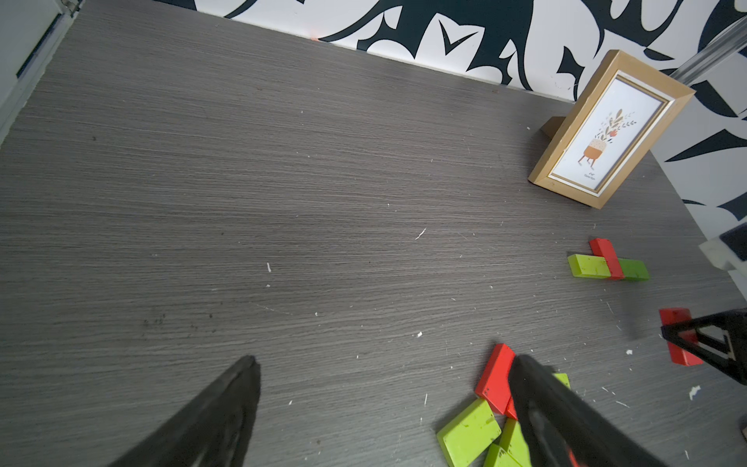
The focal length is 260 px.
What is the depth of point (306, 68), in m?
0.42
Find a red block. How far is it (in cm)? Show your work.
Position in the image: (491, 390)
Edge pixels: (489, 404), (510, 348)
Size in pixels = sqrt((510 - 489)^2 + (404 - 348)^2) = 60 px
Physical size: about 6.1 cm
Depth = focal length * physical size / size in pixels = 260 * 6.1 / 60 = 26.4 cm
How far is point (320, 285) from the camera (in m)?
0.28
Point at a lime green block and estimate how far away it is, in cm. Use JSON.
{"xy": [470, 432], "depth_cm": 25.0}
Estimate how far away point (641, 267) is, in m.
0.43
